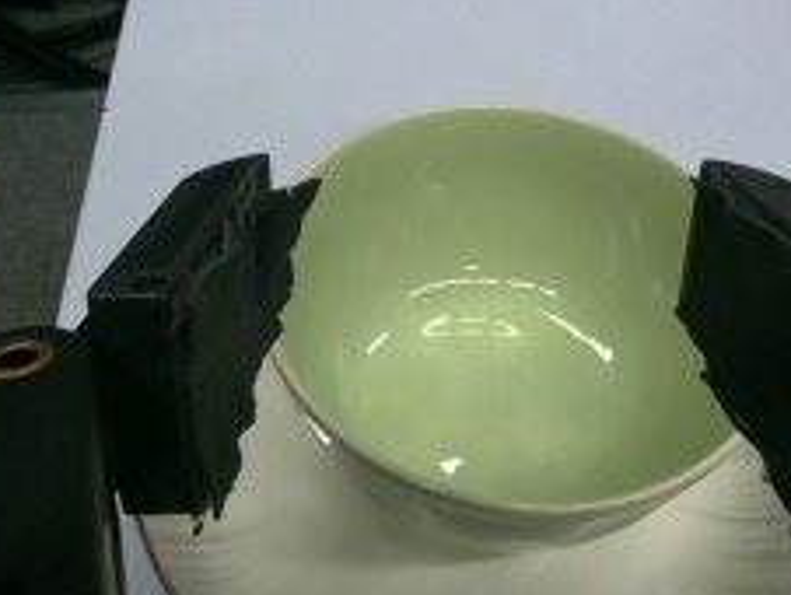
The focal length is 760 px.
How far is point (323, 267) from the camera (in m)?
0.206
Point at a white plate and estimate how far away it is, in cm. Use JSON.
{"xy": [306, 547], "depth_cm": 19.6}
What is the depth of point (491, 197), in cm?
22.9
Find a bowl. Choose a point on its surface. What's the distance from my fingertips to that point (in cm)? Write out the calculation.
Where the fingertips would meet: at (481, 203), depth ≈ 11.2 cm
Bowl: at (488, 358), depth ≈ 22.6 cm
Ahead = object depth - fingertip depth = 22.6 - 11.2 = 11.4 cm
Right of the fingertips ≈ 1.2 cm
Down from the fingertips ≈ 4.8 cm
Total distance = √(ahead² + right² + down²) = √(11.4² + 1.2² + 4.8²) = 12.4 cm
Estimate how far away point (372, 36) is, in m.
0.384
